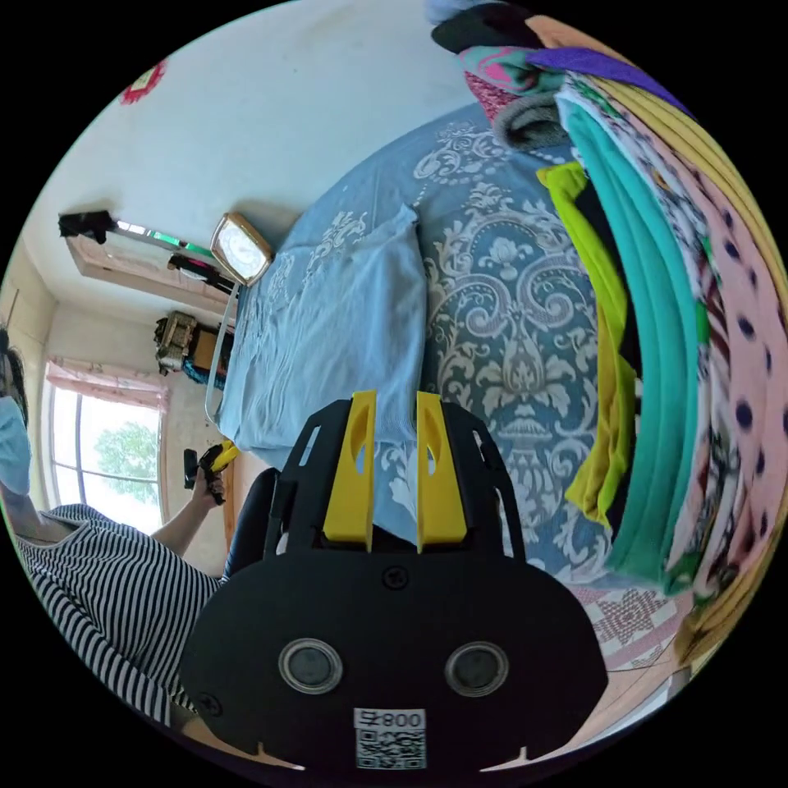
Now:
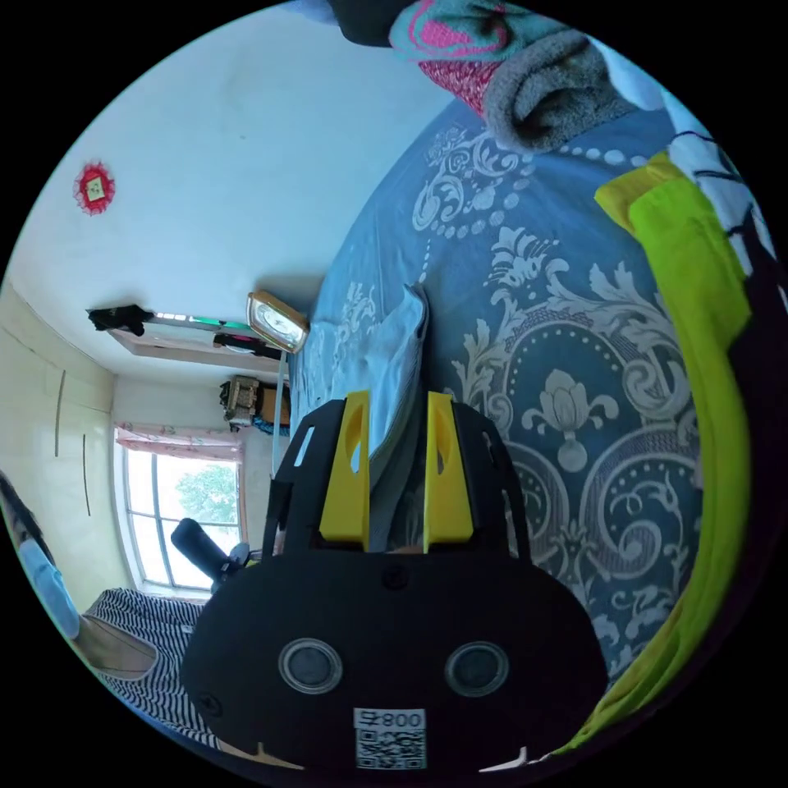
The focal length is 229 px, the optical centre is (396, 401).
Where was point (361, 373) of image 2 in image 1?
[345, 267]
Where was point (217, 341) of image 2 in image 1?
[172, 263]
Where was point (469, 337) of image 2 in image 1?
[448, 230]
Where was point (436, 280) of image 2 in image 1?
[427, 205]
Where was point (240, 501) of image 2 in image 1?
[160, 456]
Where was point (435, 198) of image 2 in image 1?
[437, 161]
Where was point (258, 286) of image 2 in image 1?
[237, 207]
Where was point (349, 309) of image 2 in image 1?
[333, 231]
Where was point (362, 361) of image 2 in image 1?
[344, 260]
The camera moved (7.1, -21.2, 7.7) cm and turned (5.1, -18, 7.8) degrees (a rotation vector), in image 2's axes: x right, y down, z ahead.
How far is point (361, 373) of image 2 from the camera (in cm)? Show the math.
Same point in image 1: (345, 267)
Lens distortion: too large to triangulate
Depth by eye ~ 47.0 cm
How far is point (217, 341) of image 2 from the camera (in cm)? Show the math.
Same point in image 1: (172, 263)
Lens distortion: too large to triangulate
Depth by eye ~ 146.3 cm
